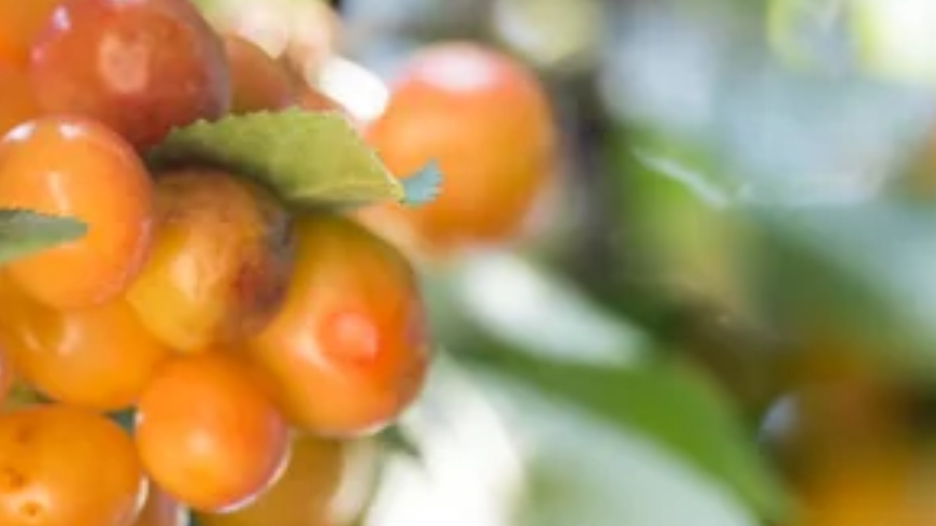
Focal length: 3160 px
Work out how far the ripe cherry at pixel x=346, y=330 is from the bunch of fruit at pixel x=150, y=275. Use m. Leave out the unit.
0.021
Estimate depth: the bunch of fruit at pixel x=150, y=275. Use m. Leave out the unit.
0.301
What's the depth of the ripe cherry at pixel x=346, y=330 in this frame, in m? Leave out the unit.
0.306
